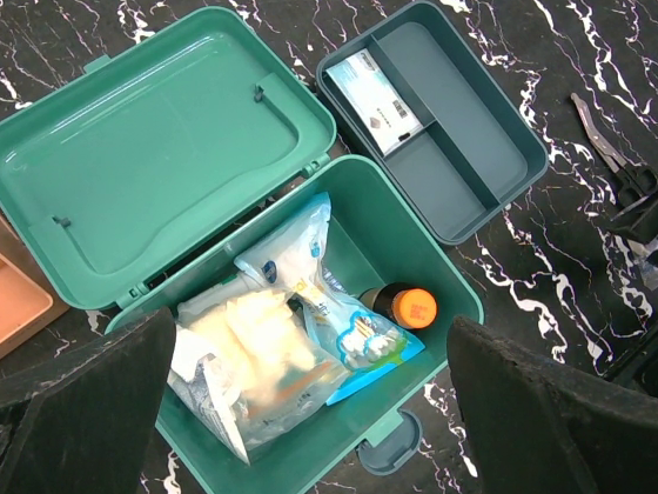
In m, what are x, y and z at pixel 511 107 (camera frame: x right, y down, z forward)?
(0.182, -0.139, 0.469)

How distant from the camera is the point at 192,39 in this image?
0.362m

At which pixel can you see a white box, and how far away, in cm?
(375, 89), 46.0 cm

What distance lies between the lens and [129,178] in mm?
326

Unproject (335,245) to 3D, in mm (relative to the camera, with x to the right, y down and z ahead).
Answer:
(6, -1, 433)

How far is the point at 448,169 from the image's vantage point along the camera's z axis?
1.551ft

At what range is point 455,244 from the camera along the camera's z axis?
43.1cm

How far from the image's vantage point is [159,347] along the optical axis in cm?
13.3

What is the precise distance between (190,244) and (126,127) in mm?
118

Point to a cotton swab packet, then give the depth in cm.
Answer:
(366,344), 35.1 cm

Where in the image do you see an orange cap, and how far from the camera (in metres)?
[410, 306], 0.335 metres

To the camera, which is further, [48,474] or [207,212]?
[207,212]

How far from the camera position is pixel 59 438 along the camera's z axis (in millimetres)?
81

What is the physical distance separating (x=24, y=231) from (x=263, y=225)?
0.156m

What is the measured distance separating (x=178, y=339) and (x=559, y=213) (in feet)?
1.328

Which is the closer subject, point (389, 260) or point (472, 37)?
point (389, 260)

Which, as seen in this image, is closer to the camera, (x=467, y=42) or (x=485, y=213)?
(x=485, y=213)

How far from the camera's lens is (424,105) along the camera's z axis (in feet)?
1.490

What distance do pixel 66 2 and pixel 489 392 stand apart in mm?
491

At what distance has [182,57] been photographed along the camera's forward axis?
361 mm
